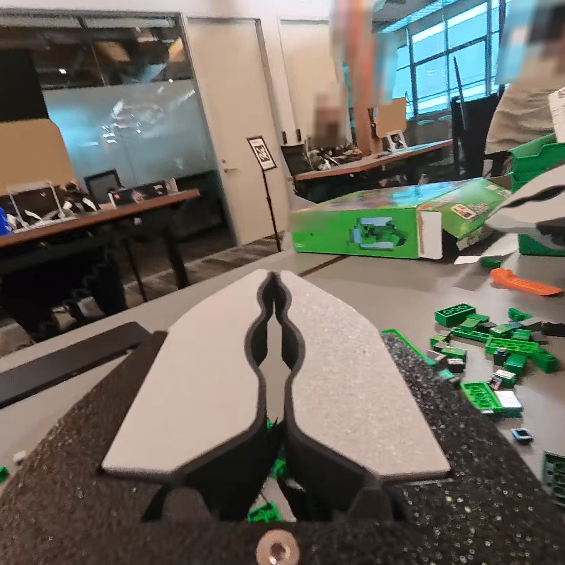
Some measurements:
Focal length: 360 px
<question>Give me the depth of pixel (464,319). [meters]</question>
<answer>0.340</answer>
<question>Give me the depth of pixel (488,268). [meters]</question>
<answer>0.452</answer>
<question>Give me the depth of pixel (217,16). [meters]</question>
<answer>3.987</answer>
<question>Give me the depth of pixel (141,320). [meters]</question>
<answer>0.524</answer>
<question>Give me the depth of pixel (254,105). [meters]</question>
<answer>4.443</answer>
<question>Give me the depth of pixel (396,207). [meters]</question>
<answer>0.531</answer>
